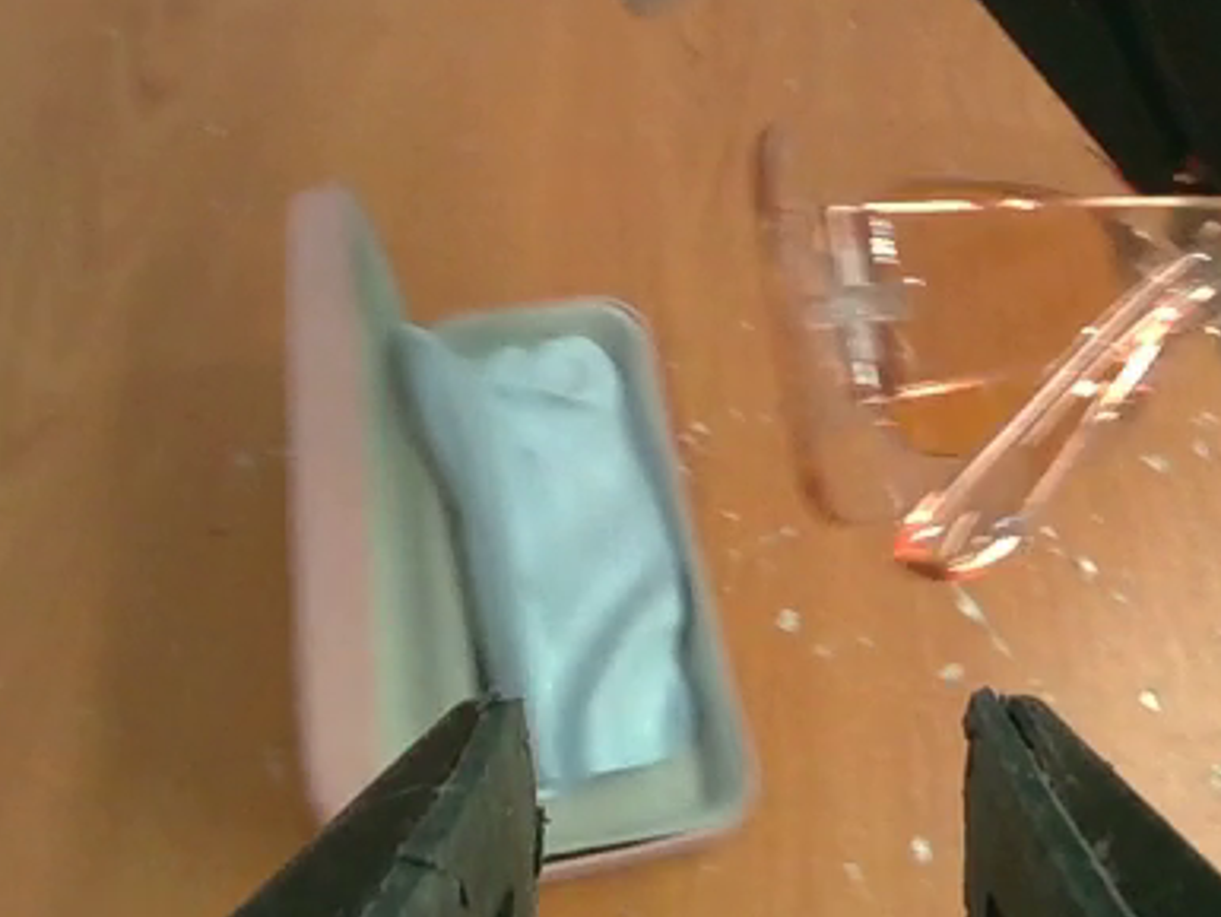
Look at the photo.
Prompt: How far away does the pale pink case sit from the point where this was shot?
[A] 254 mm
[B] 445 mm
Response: [A] 254 mm

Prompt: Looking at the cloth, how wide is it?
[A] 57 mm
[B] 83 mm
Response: [A] 57 mm

